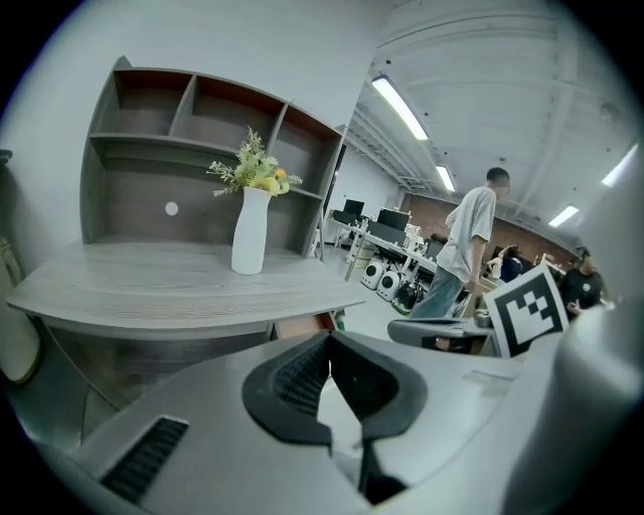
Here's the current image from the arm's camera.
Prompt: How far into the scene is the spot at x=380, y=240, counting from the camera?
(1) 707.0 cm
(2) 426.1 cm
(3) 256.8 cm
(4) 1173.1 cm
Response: (3) 256.8 cm

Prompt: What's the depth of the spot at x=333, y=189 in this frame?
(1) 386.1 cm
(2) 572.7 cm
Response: (1) 386.1 cm

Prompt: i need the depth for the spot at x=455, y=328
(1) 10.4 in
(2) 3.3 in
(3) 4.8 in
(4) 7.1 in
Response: (3) 4.8 in

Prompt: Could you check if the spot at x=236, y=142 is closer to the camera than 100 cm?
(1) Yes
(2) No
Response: (1) Yes

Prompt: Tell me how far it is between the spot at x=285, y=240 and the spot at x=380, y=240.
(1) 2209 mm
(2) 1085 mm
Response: (1) 2209 mm

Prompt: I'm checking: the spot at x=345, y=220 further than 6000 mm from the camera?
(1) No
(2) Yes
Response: (1) No

